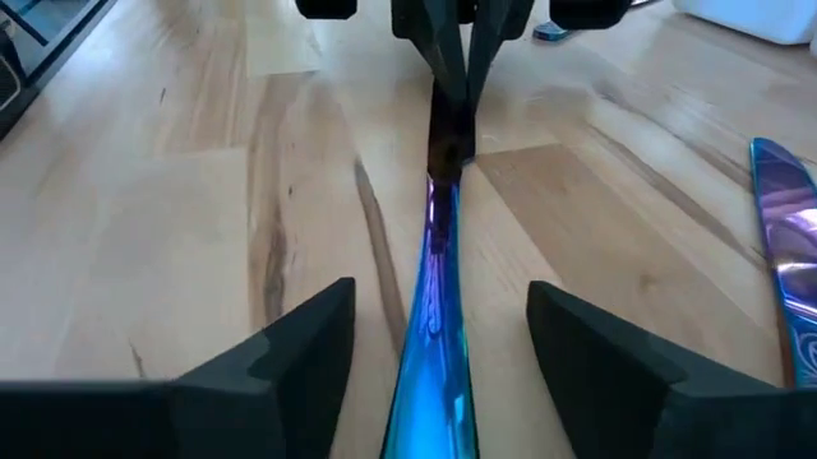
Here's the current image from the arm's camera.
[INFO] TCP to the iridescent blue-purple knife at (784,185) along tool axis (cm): 5.3
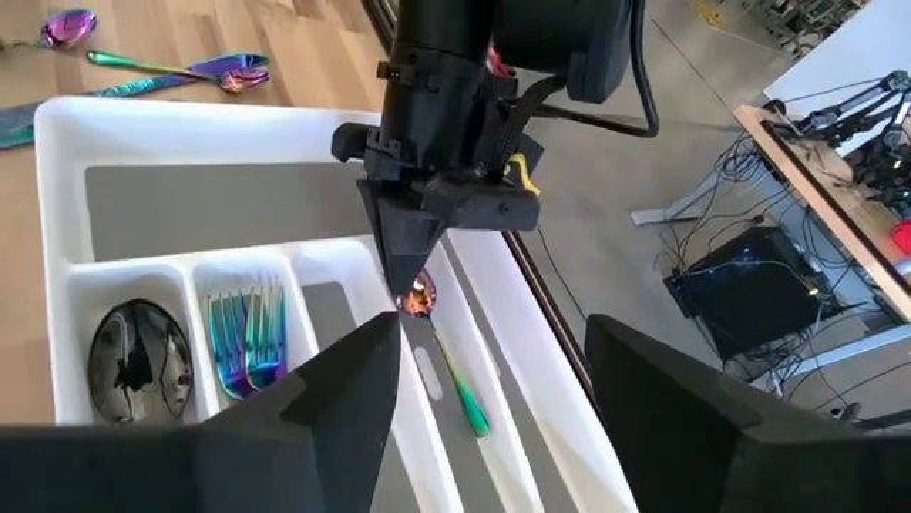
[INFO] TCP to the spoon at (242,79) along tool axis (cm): 36.3
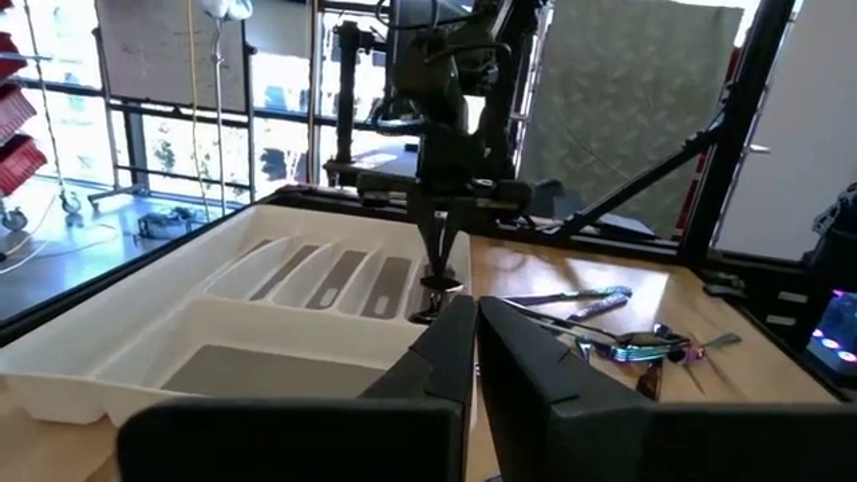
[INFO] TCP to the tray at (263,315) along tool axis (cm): 24.4
